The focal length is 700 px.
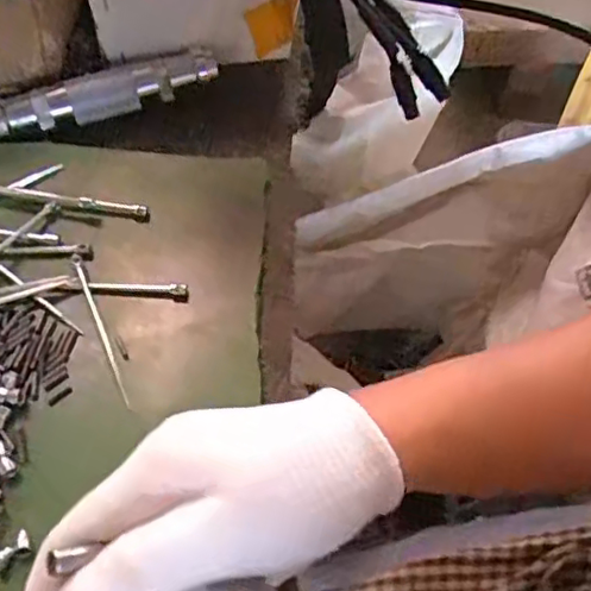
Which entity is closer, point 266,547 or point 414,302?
point 266,547

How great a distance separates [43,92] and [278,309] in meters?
0.193

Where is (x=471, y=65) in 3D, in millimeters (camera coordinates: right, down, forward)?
(286, -374, 1153)

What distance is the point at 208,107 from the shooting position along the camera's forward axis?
42.9 cm

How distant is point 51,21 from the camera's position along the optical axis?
0.407m

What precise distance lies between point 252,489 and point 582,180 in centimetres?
50.7

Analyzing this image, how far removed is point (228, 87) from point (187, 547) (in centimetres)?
30.0

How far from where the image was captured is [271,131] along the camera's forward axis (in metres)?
0.431

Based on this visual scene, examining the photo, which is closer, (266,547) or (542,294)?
(266,547)

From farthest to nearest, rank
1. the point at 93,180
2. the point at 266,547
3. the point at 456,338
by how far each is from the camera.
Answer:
the point at 456,338, the point at 93,180, the point at 266,547

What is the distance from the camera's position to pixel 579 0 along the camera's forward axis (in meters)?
1.146

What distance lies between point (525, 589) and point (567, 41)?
38.53 inches

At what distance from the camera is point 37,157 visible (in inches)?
15.56

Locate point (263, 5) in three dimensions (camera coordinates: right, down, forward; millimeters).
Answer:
(-20, -177, 427)

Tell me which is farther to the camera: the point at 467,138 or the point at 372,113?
the point at 467,138

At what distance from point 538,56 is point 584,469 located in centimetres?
96.2

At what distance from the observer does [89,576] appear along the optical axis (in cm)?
21.2

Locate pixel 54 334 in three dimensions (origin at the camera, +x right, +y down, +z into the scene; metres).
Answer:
(-0.118, 0.019, 0.340)

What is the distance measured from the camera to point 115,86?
0.417 m

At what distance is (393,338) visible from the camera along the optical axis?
0.765 m

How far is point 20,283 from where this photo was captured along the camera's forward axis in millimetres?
350

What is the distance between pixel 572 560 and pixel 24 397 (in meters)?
0.298

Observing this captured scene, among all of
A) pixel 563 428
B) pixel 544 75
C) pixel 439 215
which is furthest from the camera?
pixel 544 75
